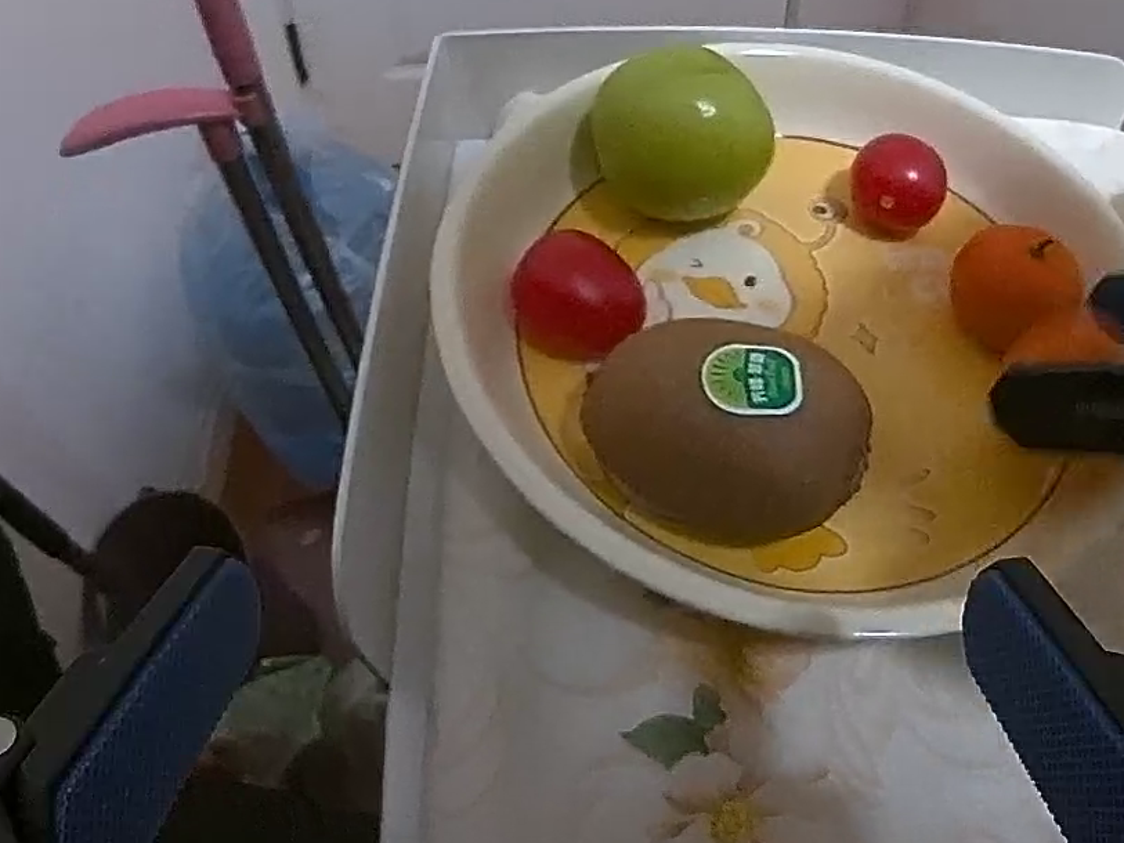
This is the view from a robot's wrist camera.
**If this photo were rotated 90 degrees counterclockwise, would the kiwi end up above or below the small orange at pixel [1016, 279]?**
Below

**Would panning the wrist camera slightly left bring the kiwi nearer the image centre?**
No

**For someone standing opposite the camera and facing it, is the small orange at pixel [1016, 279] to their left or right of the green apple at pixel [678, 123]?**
Left

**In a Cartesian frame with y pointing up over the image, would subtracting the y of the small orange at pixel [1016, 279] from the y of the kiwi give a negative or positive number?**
Negative

